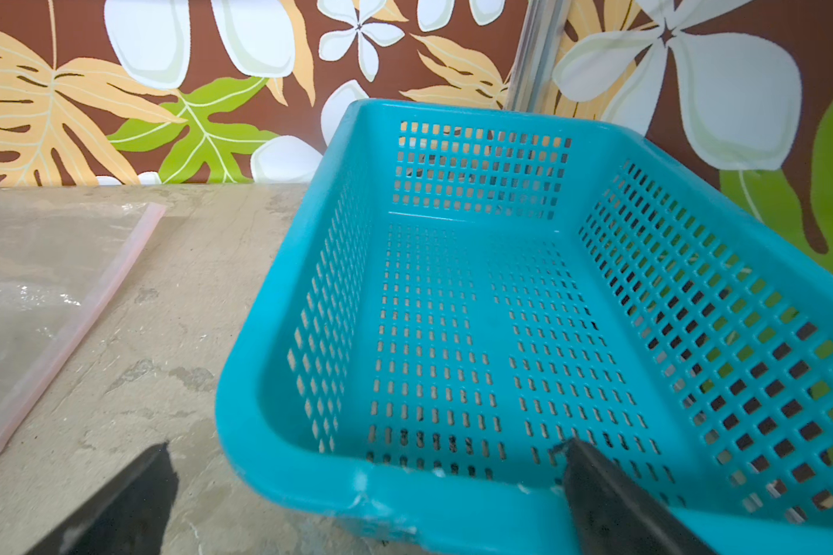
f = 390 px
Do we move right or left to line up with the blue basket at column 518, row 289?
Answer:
right
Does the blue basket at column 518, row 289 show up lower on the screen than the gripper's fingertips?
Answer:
no
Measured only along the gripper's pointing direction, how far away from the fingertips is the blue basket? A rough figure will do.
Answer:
214 mm
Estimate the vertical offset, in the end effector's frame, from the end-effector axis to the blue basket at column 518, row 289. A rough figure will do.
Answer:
91 mm down
